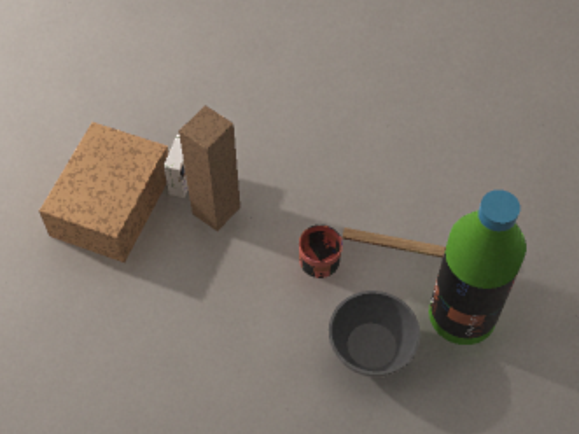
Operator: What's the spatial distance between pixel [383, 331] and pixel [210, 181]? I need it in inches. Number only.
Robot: 8.3
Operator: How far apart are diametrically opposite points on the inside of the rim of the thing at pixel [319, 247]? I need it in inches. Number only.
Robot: 1.5
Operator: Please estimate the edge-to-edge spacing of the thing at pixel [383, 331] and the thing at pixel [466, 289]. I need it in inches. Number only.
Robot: 0.8
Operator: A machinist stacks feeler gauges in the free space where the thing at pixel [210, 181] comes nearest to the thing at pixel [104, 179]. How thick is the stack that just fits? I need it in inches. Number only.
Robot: 1.5
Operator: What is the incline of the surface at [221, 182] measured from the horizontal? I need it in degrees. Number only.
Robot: 90
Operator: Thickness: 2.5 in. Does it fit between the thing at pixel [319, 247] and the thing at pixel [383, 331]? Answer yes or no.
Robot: no
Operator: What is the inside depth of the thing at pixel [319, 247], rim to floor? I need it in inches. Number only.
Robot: 1.2
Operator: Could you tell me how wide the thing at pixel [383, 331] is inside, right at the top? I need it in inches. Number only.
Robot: 3.0
